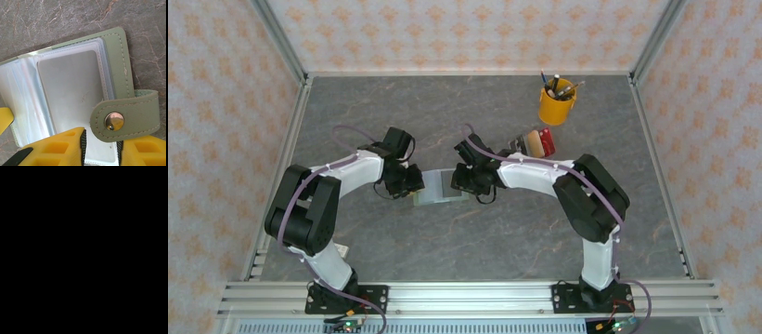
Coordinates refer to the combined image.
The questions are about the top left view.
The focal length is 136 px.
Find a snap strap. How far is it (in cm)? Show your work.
Location: (134, 116)
Edges: (90, 124), (159, 108)
Size in the image = √((159 - 90)² + (124 - 108)²) = 71 px
Physical size ≈ 3.8 cm
Distance from the camera = focal length × physical size / size in the image = 136 × 3.8 / 71 = 7.3 cm
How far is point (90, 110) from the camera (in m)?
0.101
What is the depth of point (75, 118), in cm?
10.9
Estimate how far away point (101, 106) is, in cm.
6.9
